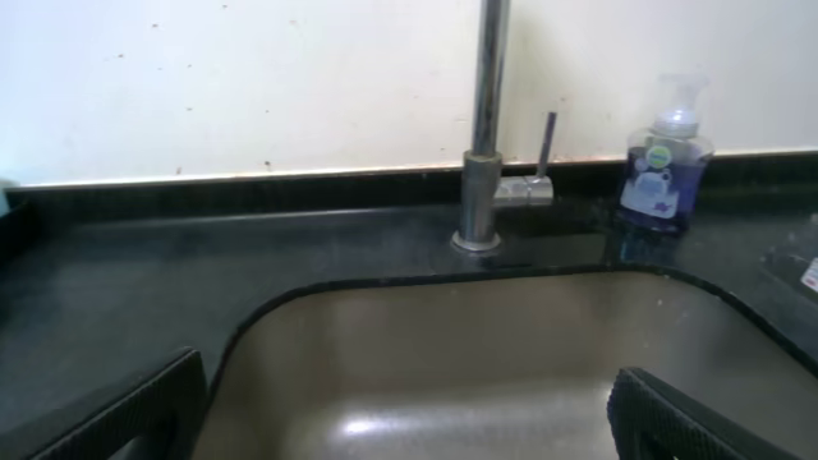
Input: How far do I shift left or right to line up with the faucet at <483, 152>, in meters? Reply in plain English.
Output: The lateral offset of the faucet at <483, 152> from the gripper fingertips is 0.066m right.
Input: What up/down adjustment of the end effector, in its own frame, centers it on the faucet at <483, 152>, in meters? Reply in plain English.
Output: The up/down move of the end effector in its own frame that lines it up with the faucet at <483, 152> is 0.044m down.
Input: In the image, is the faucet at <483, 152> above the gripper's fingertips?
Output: Yes.
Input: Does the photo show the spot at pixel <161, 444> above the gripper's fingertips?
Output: No.
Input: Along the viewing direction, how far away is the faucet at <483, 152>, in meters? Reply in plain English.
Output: The camera sees the faucet at <483, 152> at a depth of 0.398m.
